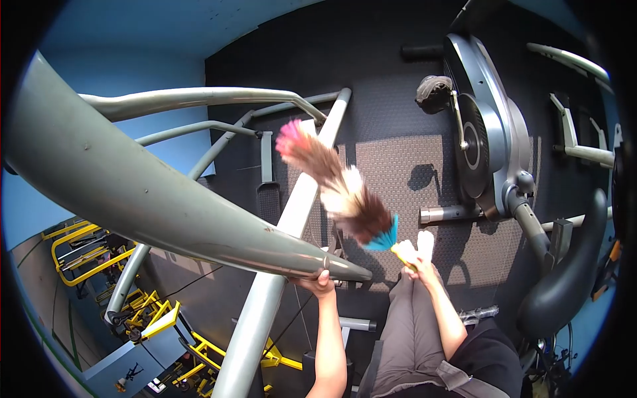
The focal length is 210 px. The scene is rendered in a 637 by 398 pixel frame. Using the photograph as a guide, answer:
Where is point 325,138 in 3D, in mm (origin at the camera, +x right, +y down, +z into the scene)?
(24, -155, 559)

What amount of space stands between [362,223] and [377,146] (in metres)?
0.598

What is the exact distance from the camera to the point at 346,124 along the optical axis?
93.8 centimetres

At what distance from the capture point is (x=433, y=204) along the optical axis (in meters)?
0.862

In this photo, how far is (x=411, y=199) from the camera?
0.897m

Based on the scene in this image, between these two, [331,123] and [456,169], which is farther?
[456,169]

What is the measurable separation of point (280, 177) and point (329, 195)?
78.5cm

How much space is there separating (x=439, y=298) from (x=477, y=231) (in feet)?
2.267

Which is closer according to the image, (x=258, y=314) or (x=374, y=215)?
(x=258, y=314)

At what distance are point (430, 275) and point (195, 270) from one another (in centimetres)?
209.6

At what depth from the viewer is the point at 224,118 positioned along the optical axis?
1.294 m

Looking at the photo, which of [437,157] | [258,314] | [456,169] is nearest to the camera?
[258,314]

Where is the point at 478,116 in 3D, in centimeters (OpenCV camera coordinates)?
(43.9, -20.8, 39.9)

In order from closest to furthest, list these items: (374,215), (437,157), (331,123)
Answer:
(374,215), (331,123), (437,157)

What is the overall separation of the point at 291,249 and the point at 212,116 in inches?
58.05

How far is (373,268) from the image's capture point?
3.448 feet

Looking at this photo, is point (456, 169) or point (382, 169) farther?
point (382, 169)

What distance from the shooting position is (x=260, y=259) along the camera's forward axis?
15.9 centimetres

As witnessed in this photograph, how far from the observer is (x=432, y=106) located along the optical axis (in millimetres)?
506

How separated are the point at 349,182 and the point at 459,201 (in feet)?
2.206

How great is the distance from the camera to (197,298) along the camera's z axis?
2.048m

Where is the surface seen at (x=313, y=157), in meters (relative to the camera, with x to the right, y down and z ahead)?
(-0.008, -0.071, 0.407)

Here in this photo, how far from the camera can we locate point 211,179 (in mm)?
1348
